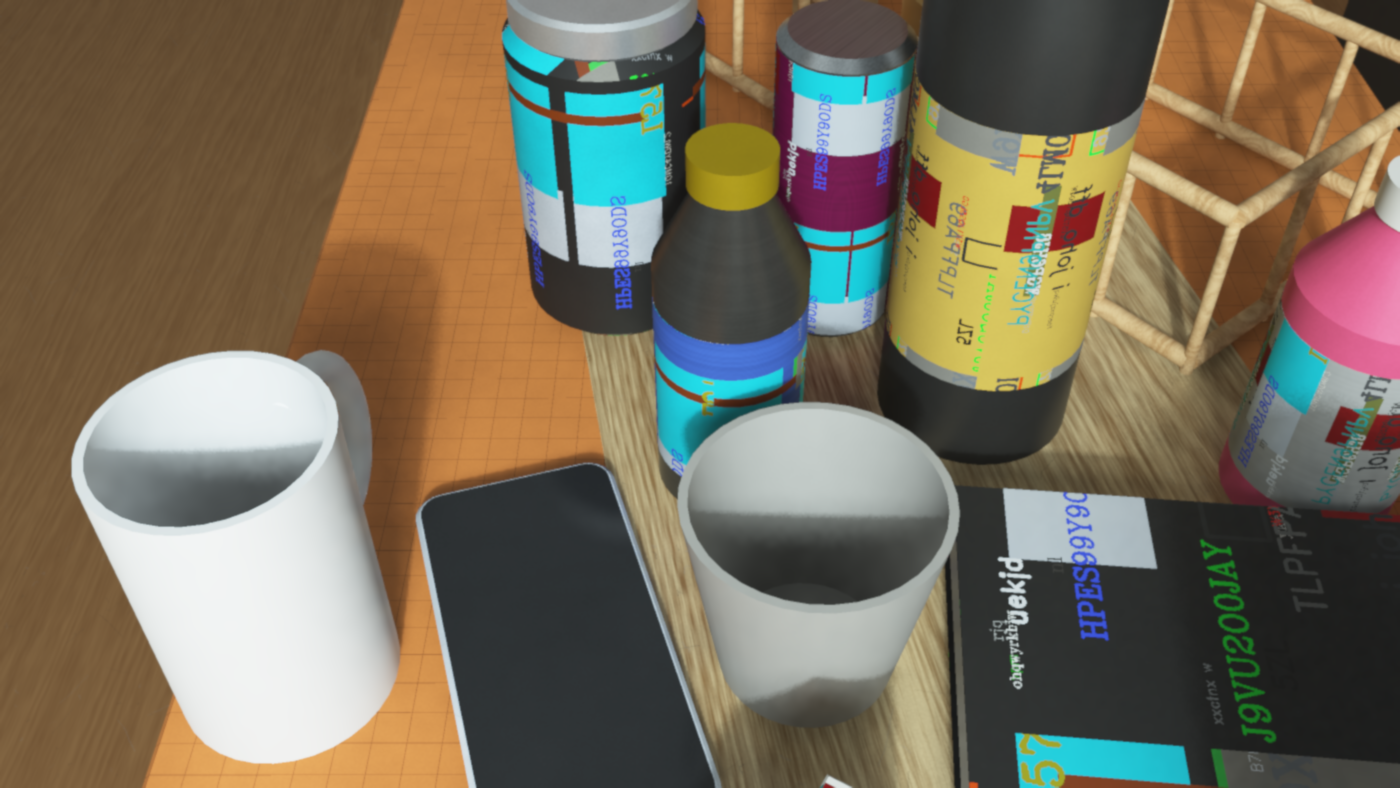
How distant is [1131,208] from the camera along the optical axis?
64.8 cm

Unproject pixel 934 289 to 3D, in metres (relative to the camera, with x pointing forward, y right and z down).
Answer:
(0.480, 0.083, -0.037)

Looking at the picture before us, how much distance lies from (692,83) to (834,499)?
170 millimetres

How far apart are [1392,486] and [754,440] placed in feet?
0.759

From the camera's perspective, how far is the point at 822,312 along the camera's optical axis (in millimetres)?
567

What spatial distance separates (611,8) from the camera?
1.602 feet

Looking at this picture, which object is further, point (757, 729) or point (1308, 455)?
point (1308, 455)

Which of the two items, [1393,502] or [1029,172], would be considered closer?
[1029,172]

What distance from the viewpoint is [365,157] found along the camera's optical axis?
2.242ft

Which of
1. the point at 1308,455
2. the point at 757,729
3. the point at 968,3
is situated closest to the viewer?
the point at 968,3

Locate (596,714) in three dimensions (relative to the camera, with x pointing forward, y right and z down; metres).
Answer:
(0.437, -0.033, 0.104)

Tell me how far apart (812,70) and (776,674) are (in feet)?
0.717

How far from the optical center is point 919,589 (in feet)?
1.275

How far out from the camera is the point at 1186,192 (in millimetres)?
520

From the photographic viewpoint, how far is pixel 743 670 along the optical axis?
42.7 cm

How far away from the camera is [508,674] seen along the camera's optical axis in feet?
1.470
